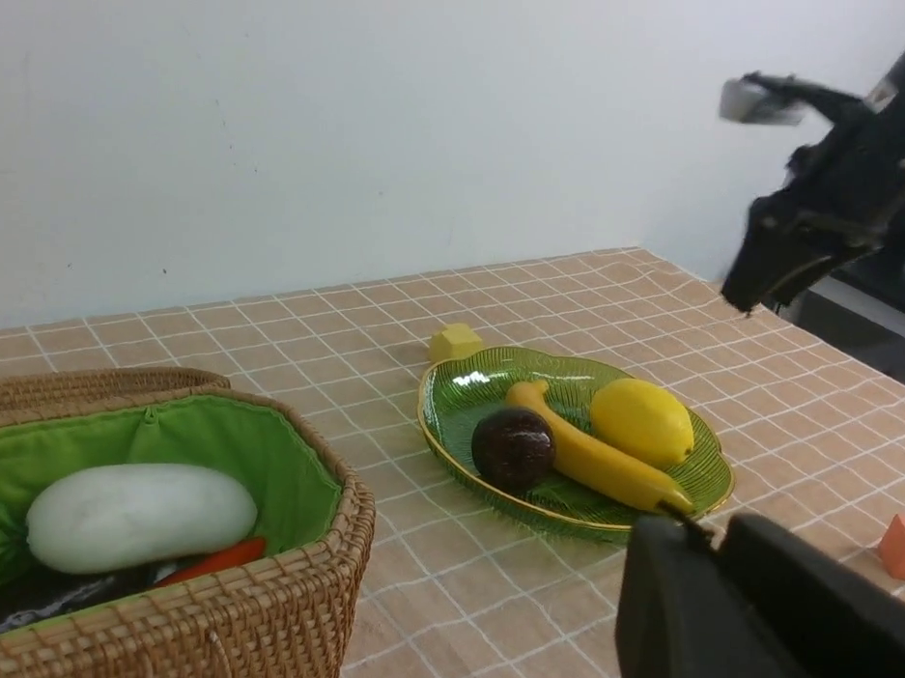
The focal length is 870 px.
<question>Of the yellow cube at <456, 344> and the basket at <240, 631>, which one is farther from the camera?
[1] the basket
[2] the yellow cube</question>
<answer>[2]</answer>
<question>Let me know whether the lemon at <640, 416> exceeds 4.4 in in width.
[1] Yes
[2] No</question>
<answer>[2]</answer>
